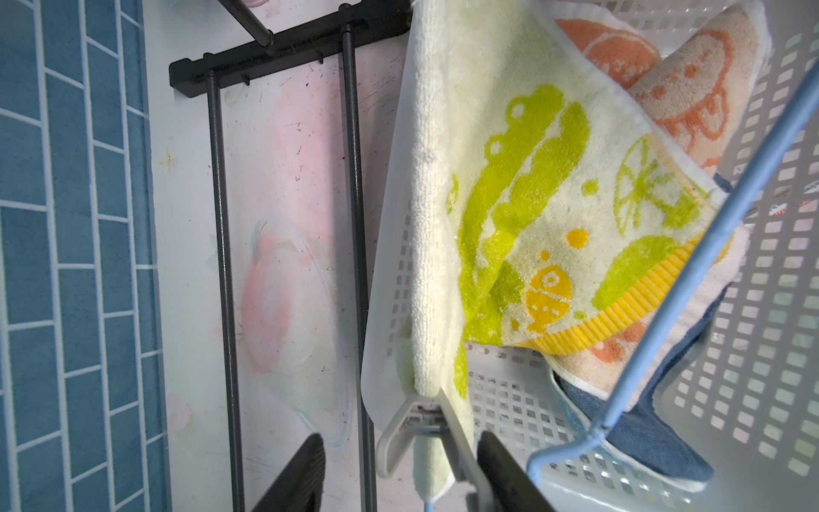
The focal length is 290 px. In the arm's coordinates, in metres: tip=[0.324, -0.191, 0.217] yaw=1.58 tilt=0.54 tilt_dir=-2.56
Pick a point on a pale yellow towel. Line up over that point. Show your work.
Pale yellow towel: pixel (509, 199)
Spot straight below the gripper: (461, 323)
Gap right in the picture: about 0.040 m
Gap up in the picture: about 0.096 m
Picture right, in the arm's axes = (cos(yaw), sin(yaw)) = (cos(1.58), sin(1.58)) = (-0.009, 1.000)
Picture up, in the arm's axes = (-sin(yaw), cos(yaw)) = (-1.000, -0.009)
Move = gap right * picture right + gap up * picture up = 0.040 * (-0.009, 1.000) + 0.096 * (-1.000, -0.009) = (-0.096, 0.039) m
New position = tip + move = (0.324, -0.191) + (-0.096, 0.039) = (0.228, -0.152) m
Distance to move = sqrt((-0.096)^2 + 0.039^2) = 0.104 m
Already lined up (within 0.02 m)? 0.104 >= 0.02, so no
